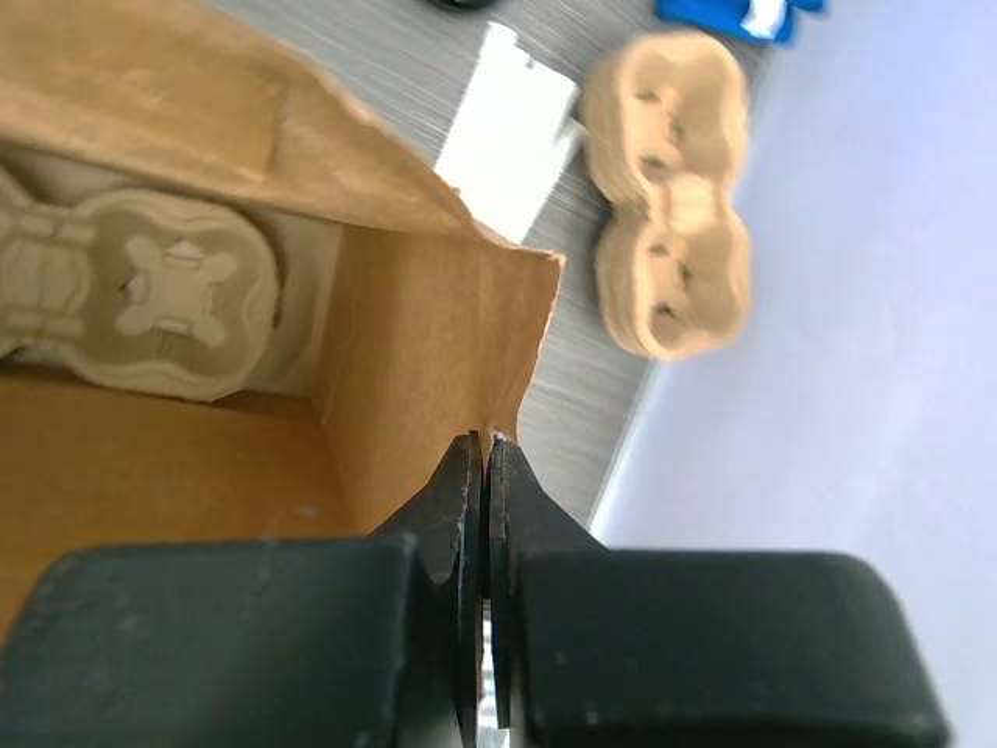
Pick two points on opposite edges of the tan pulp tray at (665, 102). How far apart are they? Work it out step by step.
Physical size ~ 21.1 cm
Edges: (662, 36), (669, 359)
Apparent size = sqrt((669 - 662)**2 + (359 - 36)**2) = 323 px
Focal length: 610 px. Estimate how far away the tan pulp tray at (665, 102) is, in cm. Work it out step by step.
Distance = focal length * physical size / apparent size = 610 * 21.1 / 323 = 39.8 cm
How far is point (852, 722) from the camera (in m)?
0.029
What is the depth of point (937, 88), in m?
0.439
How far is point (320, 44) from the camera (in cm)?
37.6
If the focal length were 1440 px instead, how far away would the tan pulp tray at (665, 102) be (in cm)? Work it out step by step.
Distance = focal length * physical size / apparent size = 1440 * 21.1 / 323 = 94.1 cm
